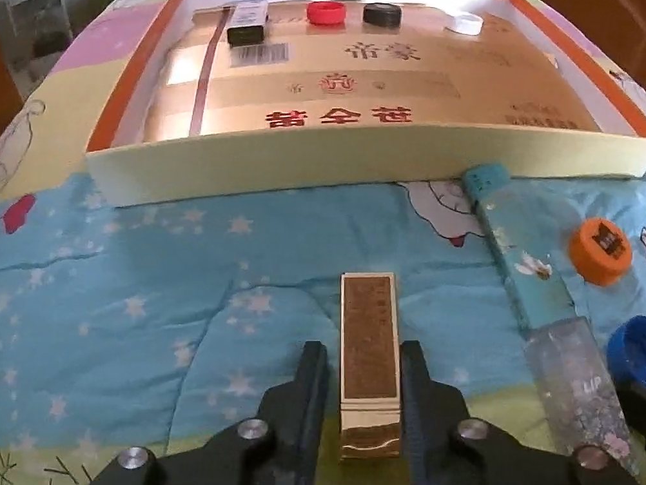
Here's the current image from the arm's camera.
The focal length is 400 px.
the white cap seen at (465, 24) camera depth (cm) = 26
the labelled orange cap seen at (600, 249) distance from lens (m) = 0.15
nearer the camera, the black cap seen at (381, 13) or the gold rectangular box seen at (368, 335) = gold rectangular box
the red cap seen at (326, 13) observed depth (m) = 0.25
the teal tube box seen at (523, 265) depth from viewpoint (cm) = 15
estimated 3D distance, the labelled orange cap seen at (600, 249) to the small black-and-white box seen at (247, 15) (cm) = 26
